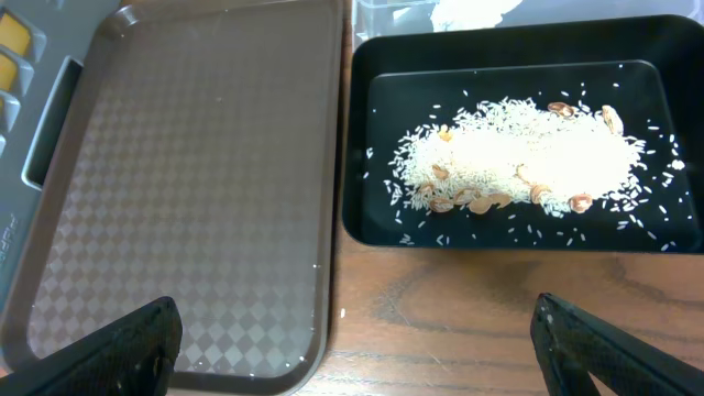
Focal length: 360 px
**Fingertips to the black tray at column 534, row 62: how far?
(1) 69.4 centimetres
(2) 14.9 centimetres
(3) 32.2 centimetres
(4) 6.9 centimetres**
3

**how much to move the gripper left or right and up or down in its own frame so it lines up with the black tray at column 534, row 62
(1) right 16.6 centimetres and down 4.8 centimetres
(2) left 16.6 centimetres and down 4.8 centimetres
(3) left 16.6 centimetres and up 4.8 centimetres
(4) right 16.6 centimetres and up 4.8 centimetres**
4

